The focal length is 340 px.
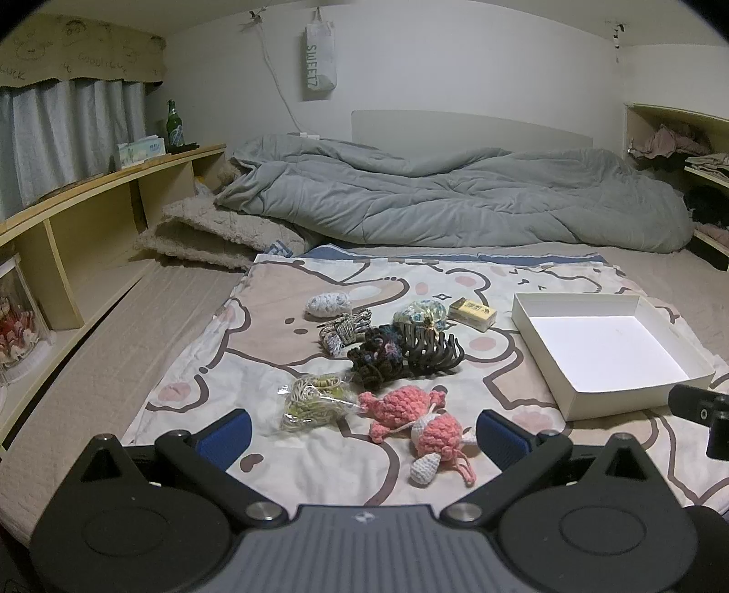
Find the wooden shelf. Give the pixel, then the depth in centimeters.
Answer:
(114, 180), 60.1 centimeters

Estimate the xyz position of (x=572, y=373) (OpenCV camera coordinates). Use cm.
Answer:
(30.7, 6.0, 43.8)

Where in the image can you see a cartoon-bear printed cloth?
(319, 474)

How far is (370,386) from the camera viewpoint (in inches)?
17.49

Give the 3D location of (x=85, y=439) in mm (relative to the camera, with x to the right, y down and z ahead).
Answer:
(-398, 152, 345)

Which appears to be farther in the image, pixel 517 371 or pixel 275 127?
pixel 275 127

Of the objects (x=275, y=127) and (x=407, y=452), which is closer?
(x=407, y=452)

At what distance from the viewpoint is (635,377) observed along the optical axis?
409 millimetres

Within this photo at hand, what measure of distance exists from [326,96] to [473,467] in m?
1.408

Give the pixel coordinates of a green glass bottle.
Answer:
[173, 125]

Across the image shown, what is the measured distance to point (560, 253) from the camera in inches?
34.01

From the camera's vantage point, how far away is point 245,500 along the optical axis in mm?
64

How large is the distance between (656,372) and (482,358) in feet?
1.058

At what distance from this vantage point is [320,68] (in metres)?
1.005

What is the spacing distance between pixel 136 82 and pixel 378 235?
48.46 inches

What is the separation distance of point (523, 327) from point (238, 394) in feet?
1.472

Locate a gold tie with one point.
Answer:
[432,322]

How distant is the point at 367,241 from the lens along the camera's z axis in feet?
3.015

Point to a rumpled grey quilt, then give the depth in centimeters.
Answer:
(455, 200), 96.5 centimeters

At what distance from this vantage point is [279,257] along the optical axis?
743mm

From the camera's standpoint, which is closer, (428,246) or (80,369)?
(80,369)

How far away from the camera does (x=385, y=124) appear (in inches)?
47.77

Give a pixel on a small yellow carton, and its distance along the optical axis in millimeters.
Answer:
(471, 313), 550 millimeters
